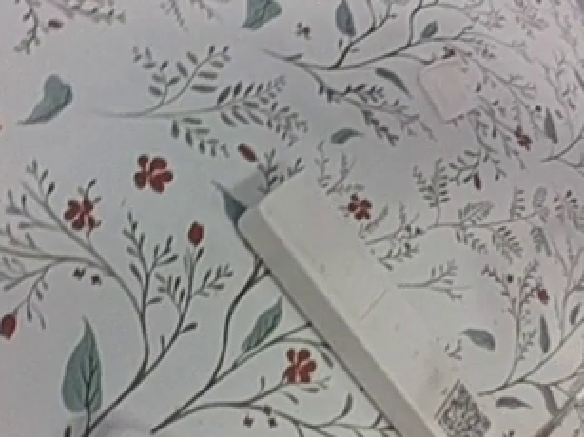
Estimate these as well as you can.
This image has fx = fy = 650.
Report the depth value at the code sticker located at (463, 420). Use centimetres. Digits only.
26.4
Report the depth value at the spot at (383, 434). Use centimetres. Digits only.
26.4
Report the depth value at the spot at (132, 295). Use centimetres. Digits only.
22.7
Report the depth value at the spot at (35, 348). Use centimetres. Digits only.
19.9
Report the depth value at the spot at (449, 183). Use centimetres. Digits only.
35.7
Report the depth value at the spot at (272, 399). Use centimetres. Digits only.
24.2
